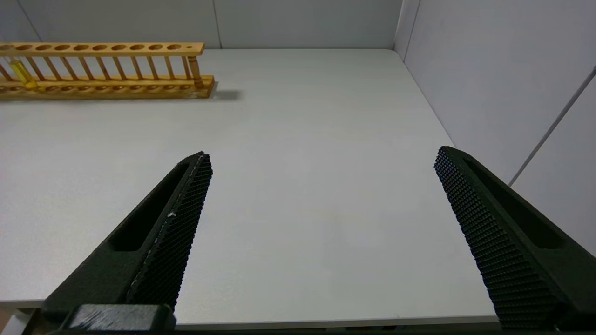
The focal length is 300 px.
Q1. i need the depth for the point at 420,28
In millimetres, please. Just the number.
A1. 622

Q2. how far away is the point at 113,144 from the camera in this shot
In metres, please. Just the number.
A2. 0.416

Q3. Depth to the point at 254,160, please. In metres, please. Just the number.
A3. 0.418

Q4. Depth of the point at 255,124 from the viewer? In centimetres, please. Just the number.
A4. 49.6

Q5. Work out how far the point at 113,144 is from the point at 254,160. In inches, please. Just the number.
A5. 7.7

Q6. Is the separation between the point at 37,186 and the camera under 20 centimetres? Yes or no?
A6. No

